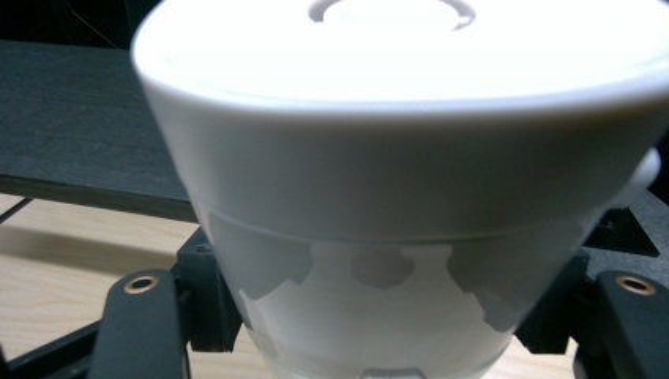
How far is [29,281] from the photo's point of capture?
0.37 m

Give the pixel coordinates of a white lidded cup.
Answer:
[395, 206]

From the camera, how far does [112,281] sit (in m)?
0.36

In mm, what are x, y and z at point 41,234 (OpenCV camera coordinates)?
(-358, 56, 418)

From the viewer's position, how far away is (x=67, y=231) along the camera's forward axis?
418mm

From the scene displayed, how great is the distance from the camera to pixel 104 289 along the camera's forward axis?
0.35 metres

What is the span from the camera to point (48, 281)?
0.36 meters

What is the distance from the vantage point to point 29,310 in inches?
13.47

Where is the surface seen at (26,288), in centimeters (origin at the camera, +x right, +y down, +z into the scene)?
(-32.7, 10.5, 36.1)

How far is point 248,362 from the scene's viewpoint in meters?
0.29

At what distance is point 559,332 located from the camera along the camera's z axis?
0.08 metres
